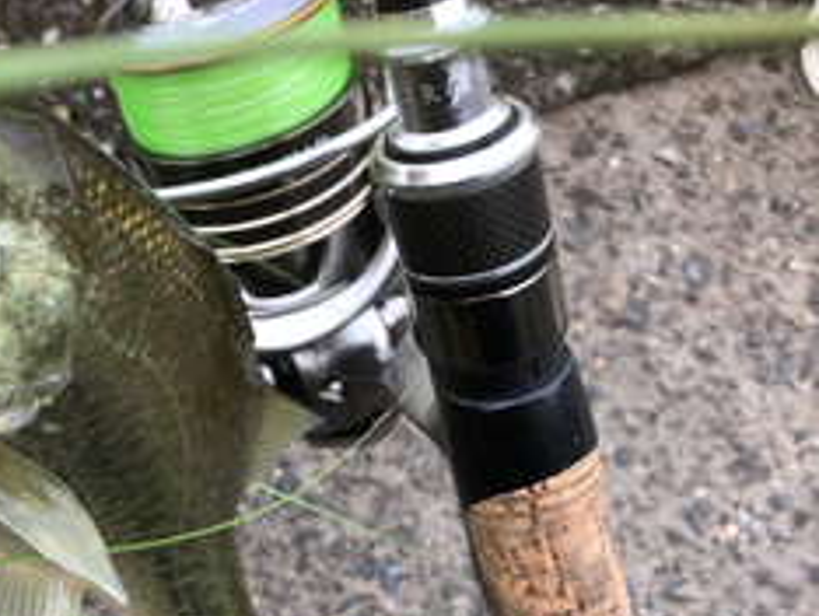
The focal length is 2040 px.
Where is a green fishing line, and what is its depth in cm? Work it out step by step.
Position in the image: (232, 99)
Edges: (127, 127), (348, 64)
Apparent size = √((348 − 127)² + (127 − 64)²) = 230 px
True size ≈ 4.8 cm
Distance = focal length × true size / apparent size = 2040 × 4.8 / 230 = 42.6 cm
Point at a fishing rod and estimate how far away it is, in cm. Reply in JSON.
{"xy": [453, 351], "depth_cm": 40.3}
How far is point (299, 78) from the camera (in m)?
0.428
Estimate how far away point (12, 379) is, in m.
0.351
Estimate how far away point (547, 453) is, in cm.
41.7
